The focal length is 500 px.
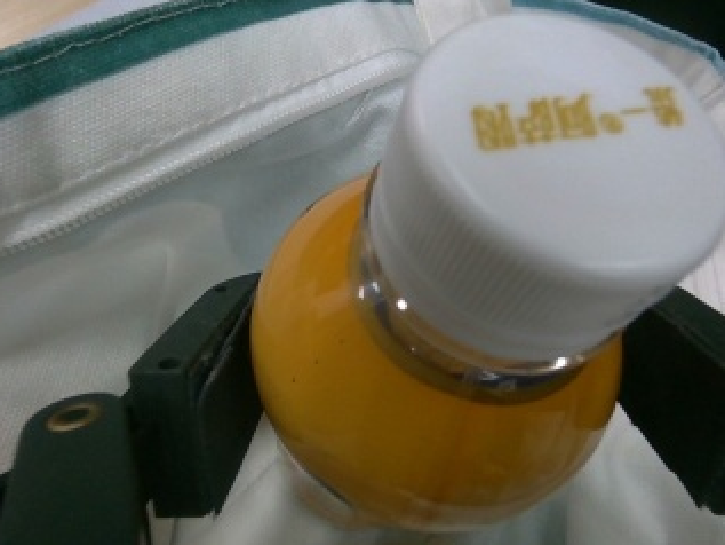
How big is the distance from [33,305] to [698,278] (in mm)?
212

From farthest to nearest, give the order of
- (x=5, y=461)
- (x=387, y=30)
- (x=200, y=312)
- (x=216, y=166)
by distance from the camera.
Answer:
(x=387, y=30)
(x=216, y=166)
(x=5, y=461)
(x=200, y=312)

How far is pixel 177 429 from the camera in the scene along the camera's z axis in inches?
2.63

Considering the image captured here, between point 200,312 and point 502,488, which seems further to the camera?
point 200,312

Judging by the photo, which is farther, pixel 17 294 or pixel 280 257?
pixel 17 294

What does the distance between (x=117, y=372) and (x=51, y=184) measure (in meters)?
0.053

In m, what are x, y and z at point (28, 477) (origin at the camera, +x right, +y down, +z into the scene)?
(-0.036, 0.022, 0.056)

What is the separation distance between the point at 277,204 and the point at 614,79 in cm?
13.3

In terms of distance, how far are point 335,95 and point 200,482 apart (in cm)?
10.2

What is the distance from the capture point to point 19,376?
0.369 ft

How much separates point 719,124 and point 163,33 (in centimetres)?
18.7

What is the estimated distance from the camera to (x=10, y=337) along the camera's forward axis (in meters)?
0.116

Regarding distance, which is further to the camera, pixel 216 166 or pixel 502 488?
pixel 216 166

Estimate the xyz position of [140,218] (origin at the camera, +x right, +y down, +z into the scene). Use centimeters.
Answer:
(-5.8, -1.4, 13.3)

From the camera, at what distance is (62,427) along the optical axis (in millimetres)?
64

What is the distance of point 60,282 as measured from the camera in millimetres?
125

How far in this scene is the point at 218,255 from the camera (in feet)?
0.550

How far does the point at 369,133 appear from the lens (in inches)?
5.91

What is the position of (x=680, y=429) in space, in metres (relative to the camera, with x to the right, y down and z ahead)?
(0.049, 0.024, 0.073)

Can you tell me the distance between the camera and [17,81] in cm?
9.1

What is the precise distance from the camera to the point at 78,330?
12.8 centimetres

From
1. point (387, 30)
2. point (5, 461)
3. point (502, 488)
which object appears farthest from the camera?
point (387, 30)

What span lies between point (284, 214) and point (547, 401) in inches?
4.88
